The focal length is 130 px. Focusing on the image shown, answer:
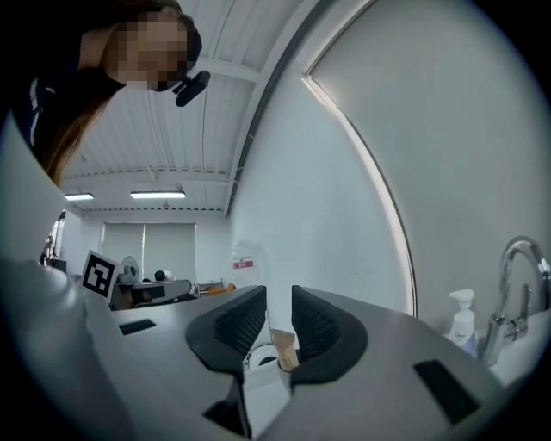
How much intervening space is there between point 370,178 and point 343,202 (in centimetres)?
13.7

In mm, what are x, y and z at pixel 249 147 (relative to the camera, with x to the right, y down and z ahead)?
(-466, -1239, 2000)

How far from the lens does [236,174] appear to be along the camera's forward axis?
2584 millimetres

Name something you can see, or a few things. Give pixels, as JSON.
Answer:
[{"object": "cup", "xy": [256, 354]}]

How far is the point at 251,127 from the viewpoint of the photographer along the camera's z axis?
165.3 centimetres

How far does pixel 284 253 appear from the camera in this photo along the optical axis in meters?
0.880

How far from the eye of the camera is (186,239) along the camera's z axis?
4.248m

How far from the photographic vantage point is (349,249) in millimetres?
444

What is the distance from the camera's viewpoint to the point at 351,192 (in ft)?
1.444

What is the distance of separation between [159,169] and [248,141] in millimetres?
2102

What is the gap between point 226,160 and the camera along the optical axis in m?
2.381

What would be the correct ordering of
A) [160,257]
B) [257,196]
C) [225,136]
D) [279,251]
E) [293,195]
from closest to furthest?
[293,195]
[279,251]
[257,196]
[225,136]
[160,257]

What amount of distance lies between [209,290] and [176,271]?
142.5 centimetres

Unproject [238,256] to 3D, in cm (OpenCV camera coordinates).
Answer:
(-39.9, 36.1, 128.1)

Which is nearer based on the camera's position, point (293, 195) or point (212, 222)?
point (293, 195)

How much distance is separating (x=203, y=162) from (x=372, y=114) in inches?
109.60

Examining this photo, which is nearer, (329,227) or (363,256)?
(363,256)

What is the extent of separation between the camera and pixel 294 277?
30.08 inches
